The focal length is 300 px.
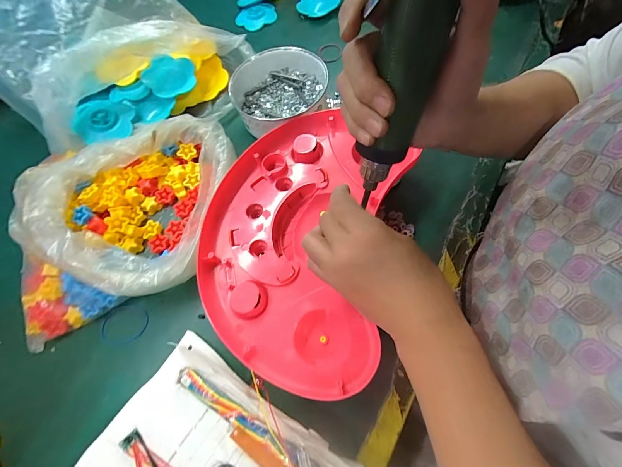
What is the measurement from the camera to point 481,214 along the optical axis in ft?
1.221

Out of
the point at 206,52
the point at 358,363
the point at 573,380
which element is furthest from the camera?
the point at 206,52

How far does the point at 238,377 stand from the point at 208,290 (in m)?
0.099

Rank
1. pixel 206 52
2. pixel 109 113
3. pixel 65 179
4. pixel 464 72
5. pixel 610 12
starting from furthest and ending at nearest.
pixel 610 12, pixel 206 52, pixel 109 113, pixel 65 179, pixel 464 72

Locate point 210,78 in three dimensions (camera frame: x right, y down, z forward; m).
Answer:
(-0.166, -0.257, 0.498)

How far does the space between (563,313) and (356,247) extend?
0.127m

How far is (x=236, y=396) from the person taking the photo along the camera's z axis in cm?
31.0

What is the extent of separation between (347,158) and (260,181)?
0.119m

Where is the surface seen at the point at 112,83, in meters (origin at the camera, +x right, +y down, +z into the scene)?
(-0.293, -0.221, 0.445)

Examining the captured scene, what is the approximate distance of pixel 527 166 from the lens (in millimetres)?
249

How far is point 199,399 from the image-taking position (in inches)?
12.38

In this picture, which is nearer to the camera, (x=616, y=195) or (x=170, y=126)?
(x=616, y=195)

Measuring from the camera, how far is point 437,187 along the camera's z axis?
40.0cm

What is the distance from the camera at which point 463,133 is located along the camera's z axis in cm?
25.2

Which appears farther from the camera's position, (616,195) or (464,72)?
(464,72)

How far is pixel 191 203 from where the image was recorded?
418 millimetres

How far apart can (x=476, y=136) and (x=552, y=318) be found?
15.7cm

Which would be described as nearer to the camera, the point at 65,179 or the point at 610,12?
the point at 65,179

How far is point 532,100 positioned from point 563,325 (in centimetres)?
19.8

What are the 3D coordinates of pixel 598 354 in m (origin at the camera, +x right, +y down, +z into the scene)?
(0.145, 0.061, 0.152)

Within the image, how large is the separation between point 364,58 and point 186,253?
0.914 feet

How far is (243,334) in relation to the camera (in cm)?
31.6

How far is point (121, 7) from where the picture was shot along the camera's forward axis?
0.429 m
